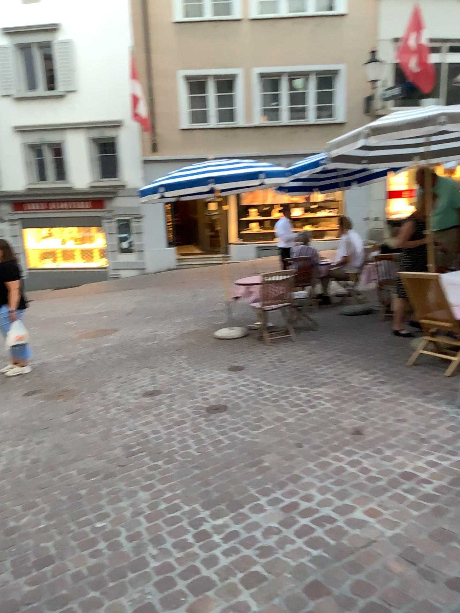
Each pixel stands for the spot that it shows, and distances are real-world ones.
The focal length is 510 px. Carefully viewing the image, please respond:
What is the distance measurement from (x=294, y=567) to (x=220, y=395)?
7.86 ft

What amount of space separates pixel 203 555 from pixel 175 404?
6.92 feet

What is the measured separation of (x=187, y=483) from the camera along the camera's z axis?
3.00 metres

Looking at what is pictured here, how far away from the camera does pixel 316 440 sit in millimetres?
3381

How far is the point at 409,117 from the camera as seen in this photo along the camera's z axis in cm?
427

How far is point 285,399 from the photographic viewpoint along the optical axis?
13.9 ft

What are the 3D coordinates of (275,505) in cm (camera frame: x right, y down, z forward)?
(24, 107, 265)

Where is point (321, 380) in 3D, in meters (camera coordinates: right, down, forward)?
(0.83, 0.73, 4.60)

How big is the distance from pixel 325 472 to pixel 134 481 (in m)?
1.15

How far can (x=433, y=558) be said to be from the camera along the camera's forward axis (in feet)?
6.94

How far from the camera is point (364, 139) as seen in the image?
4562 millimetres

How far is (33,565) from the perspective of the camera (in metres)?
2.39

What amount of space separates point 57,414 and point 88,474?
4.48 feet

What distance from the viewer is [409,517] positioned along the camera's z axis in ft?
7.89

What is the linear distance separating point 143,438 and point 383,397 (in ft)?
6.18

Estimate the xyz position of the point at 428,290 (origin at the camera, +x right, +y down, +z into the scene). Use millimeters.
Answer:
(1788, -90, 4574)

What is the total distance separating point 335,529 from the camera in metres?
2.38
